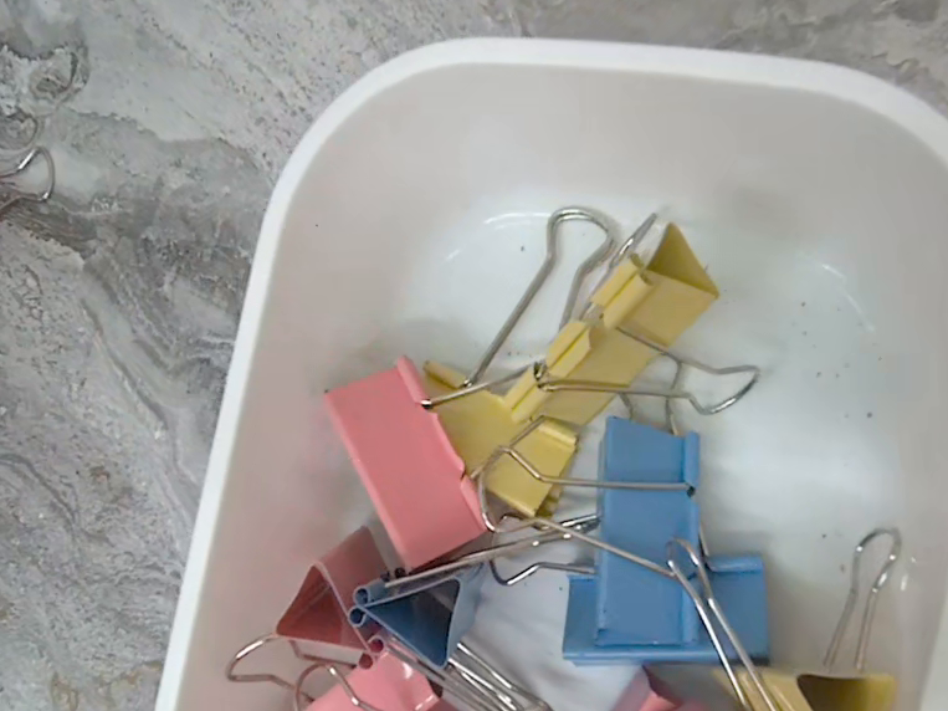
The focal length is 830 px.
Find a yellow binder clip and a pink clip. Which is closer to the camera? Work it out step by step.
Yellow binder clip: pixel (833, 707), depth ≈ 17.8 cm
Pink clip: pixel (394, 439), depth ≈ 22.2 cm
Comparison: 17.8 < 22.2
Closer: yellow binder clip
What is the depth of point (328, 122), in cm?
19.8
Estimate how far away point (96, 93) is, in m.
0.306
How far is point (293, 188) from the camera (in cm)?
19.9
